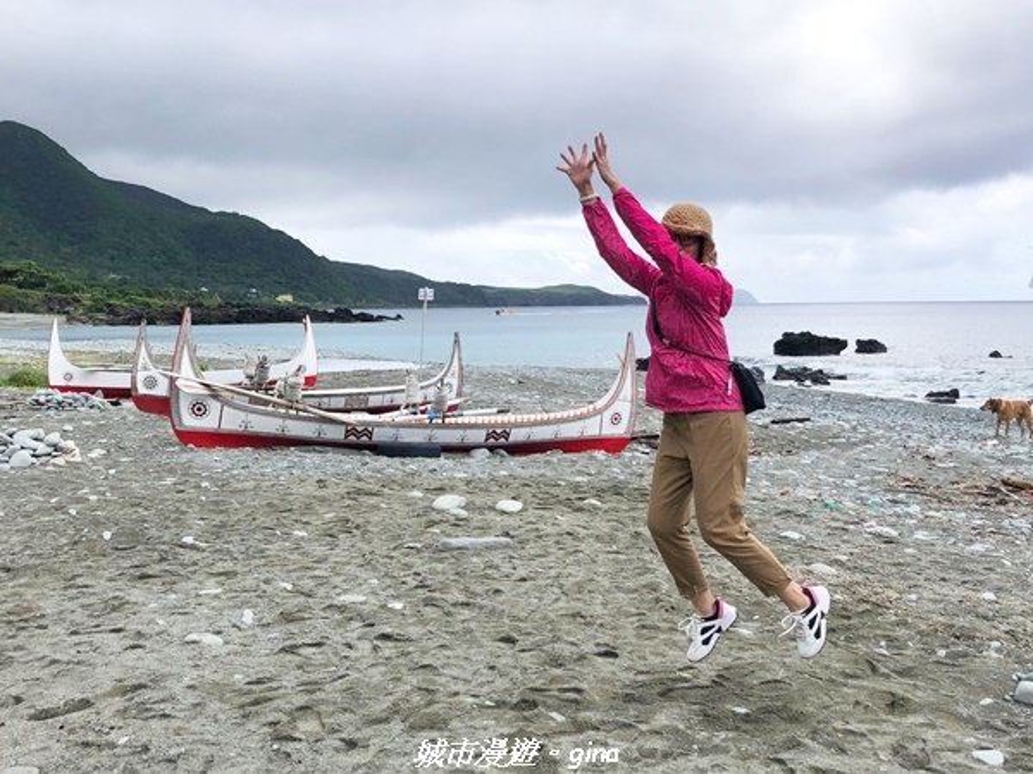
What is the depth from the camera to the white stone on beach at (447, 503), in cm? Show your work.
Opposite edges: (432, 502), (466, 502)
True size across the line of sight ≈ 36.1 cm
Size in the image = 466 - 432 = 34 px
Focal length ≈ 890 px
Depth = focal length × true size / size in the image = 890 × 36.1 / 34 = 945.0 cm
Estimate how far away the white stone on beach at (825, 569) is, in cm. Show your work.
Opposite edges: (808, 566), (838, 573)
True size across the line of sight ≈ 25.9 cm
Size in the image = √((838 - 808)² + (573 - 566)²) = 31 px
Depth = focal length × true size / size in the image = 890 × 25.9 / 31 = 743.6 cm
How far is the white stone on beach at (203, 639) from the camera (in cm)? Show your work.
Opposite edges: (184, 638), (223, 641)
True size across the line of sight ≈ 24.4 cm
Size in the image = √((223 - 184)² + (641 - 638)²) = 39 px
Depth = focal length × true size / size in the image = 890 × 24.4 / 39 = 556.8 cm
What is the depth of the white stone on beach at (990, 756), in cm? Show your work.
Opposite edges: (972, 757), (1005, 757)
True size across the line of sight ≈ 14.7 cm
Size in the image = 1005 - 972 = 33 px
Depth = focal length × true size / size in the image = 890 × 14.7 / 33 = 396.5 cm
